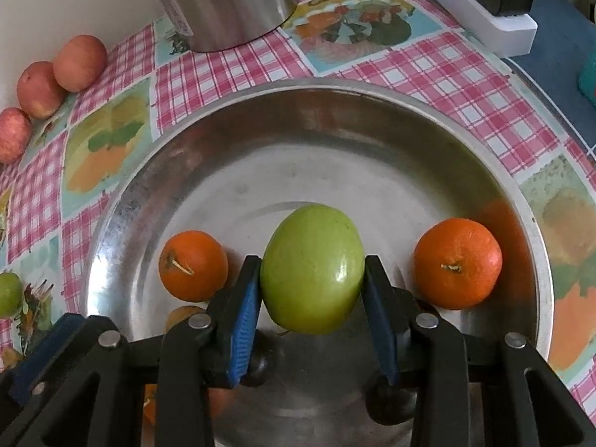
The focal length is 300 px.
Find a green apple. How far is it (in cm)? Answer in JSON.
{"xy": [314, 258], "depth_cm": 10.2}
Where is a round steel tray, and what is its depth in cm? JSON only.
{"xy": [366, 151], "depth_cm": 16.3}
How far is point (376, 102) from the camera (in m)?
0.149
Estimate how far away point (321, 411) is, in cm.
11.6
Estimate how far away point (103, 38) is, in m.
0.303
